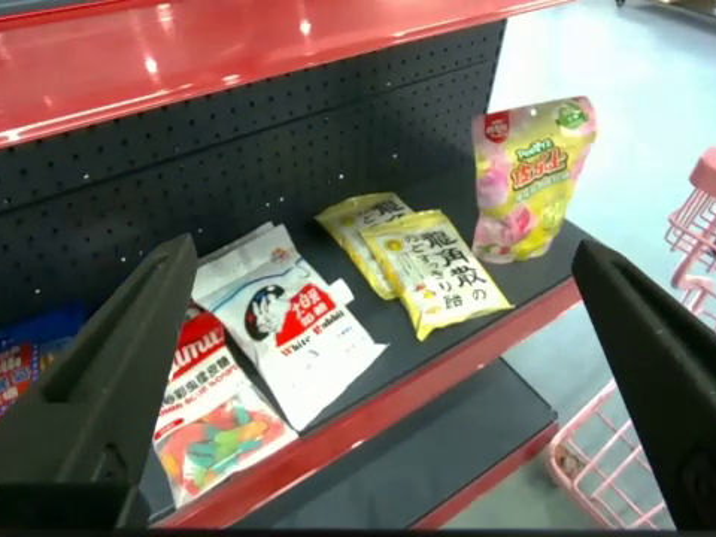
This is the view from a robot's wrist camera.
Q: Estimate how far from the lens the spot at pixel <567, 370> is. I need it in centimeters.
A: Close to 104.4 cm.
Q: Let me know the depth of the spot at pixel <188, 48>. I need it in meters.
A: Roughly 0.196 m.
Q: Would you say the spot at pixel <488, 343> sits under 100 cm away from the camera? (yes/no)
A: yes
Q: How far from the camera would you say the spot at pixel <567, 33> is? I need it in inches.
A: About 106.3 in from the camera.
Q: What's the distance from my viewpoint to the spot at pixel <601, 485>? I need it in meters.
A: Its depth is about 0.883 m.
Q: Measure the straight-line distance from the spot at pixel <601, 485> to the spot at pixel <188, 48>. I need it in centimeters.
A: I'd say 98.5 cm.
